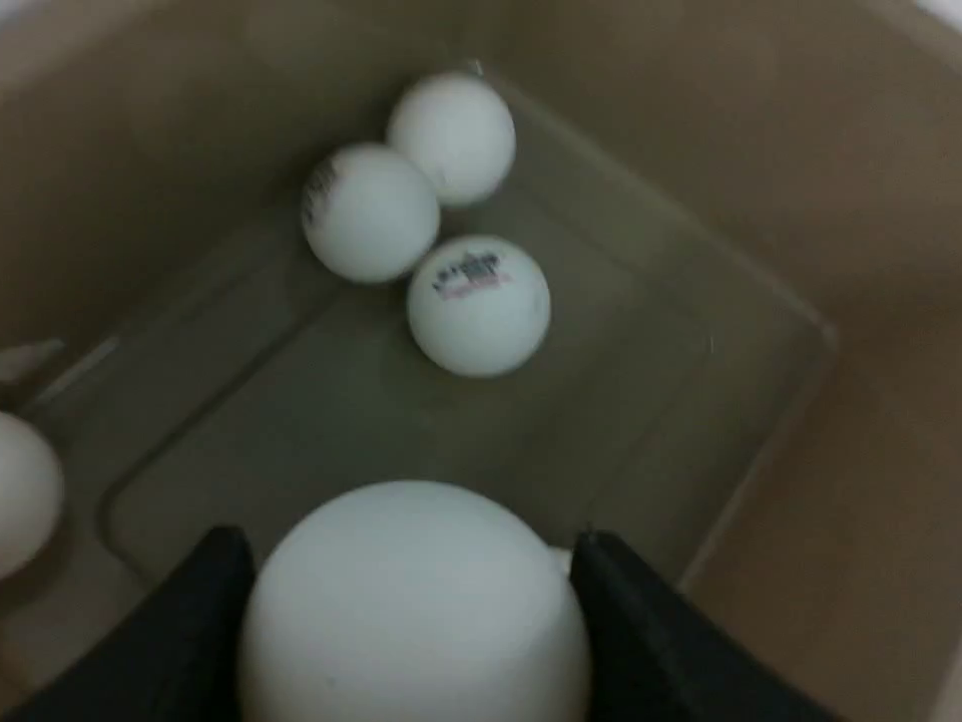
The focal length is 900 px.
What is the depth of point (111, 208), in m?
0.211
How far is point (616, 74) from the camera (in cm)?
30.7
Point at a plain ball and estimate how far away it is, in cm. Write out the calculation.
Position in the image: (416, 618)
Endpoints: (249, 601), (577, 601)
Size in the image = 577 - 249 = 328 px
Real size ≈ 3.8 cm
Distance from the camera = focal length × real size / size in the image = 900 × 3.8 / 328 = 10.4 cm
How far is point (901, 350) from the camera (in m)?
0.271
